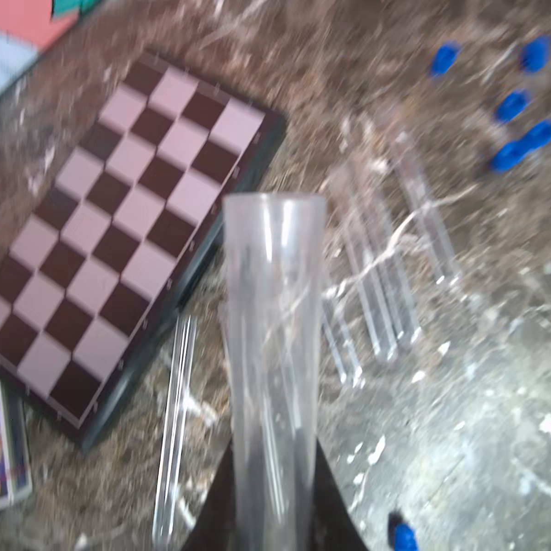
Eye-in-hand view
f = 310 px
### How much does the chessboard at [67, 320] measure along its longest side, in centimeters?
27.1 centimeters

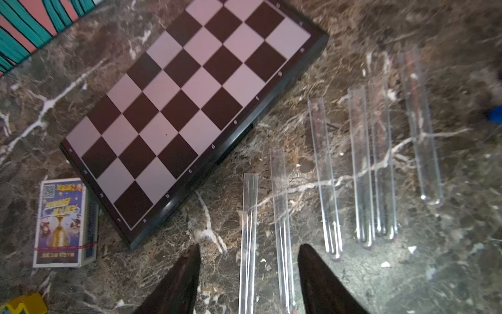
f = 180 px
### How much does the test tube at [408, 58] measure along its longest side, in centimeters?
15.8 centimeters

